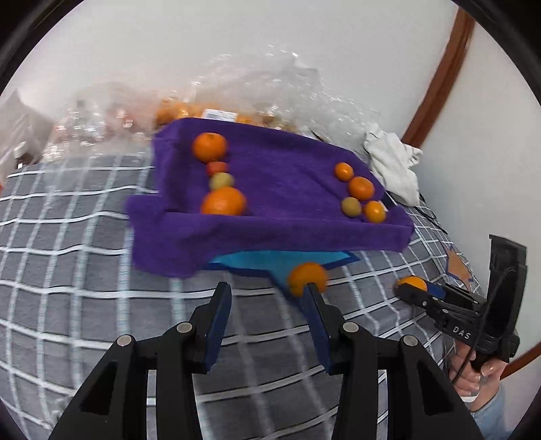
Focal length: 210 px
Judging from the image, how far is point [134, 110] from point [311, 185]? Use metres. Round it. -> It comes to 0.30 metres.
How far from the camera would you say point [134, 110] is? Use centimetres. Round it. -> Point [134, 110] sits about 23 centimetres away.
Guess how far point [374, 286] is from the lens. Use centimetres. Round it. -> Maybe 21 centimetres.
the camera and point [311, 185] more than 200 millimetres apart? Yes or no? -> yes
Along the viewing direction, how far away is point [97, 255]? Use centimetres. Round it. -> It's 13 centimetres away.
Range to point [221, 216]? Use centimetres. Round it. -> 15 centimetres from the camera.
